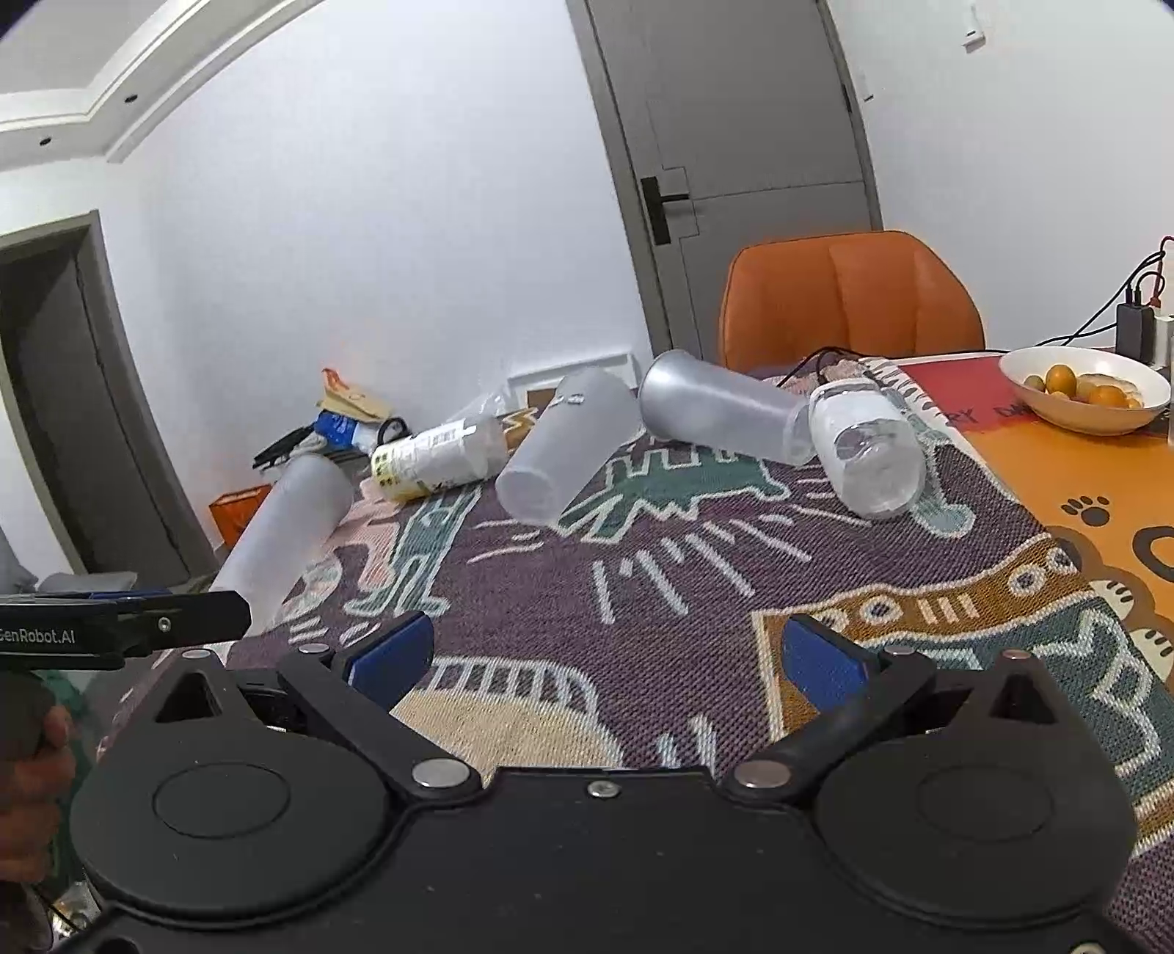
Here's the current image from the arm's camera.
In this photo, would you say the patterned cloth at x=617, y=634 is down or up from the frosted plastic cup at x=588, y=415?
down

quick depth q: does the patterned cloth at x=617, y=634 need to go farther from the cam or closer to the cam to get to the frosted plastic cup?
farther

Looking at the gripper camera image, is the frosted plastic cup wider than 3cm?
yes

